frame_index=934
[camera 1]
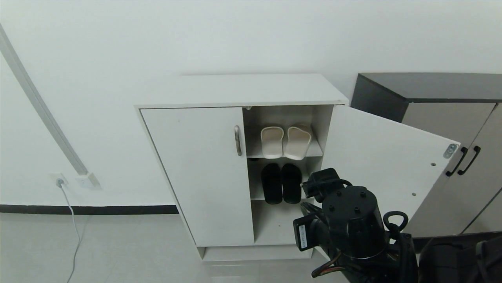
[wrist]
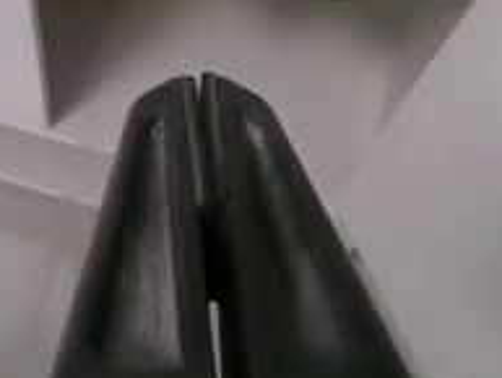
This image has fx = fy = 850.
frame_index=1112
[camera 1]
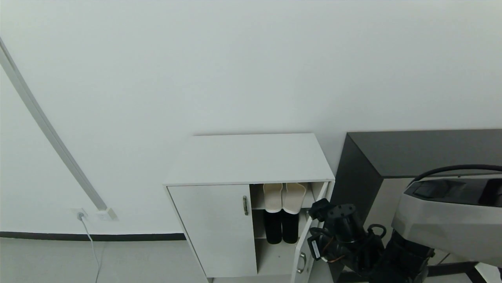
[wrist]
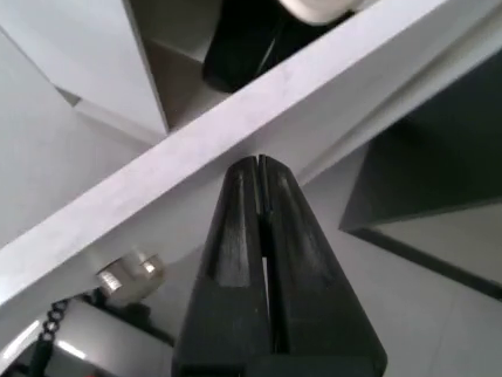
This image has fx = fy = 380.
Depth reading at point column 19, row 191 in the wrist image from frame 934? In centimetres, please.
81.7
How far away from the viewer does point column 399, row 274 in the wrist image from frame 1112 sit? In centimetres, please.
92.1
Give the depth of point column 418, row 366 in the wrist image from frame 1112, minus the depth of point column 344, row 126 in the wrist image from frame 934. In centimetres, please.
16.2
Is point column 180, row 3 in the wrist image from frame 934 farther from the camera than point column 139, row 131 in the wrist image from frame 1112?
No.
